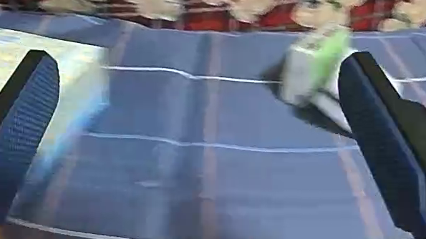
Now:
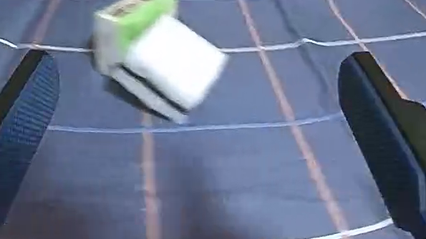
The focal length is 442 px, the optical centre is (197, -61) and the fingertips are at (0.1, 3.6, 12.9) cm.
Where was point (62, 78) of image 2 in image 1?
[252, 106]
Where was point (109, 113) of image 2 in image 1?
[303, 135]
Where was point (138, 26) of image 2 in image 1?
[327, 59]
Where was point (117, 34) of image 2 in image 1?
[311, 67]
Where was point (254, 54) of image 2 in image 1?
[409, 85]
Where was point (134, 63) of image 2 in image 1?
[332, 91]
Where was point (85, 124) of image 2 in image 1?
[279, 145]
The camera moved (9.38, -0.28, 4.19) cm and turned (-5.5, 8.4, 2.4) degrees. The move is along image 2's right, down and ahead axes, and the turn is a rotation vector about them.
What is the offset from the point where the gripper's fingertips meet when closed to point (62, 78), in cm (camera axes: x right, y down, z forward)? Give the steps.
Same point in image 1: (252, 106)
Lens distortion: too large to triangulate
Estimated depth: about 29.2 cm
Right of the camera: about -9.5 cm
Down from the camera: about 9.9 cm
From the fingertips = (right, down, depth) - fingertips = (-9.5, 9.9, 29.2) - (0.1, 3.6, 12.9) = (-9.6, 6.3, 16.3) cm
Between the fingers? no
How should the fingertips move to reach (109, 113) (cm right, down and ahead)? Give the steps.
Same point in image 1: (303, 135)
Lens distortion: too large to triangulate
Estimated depth: about 26.0 cm
Right of the camera: about -5.6 cm
Down from the camera: about 11.0 cm
From the fingertips = (right, down, depth) - fingertips = (-5.6, 11.0, 26.0) - (0.1, 3.6, 12.9) = (-5.7, 7.4, 13.1) cm
Between the fingers? no
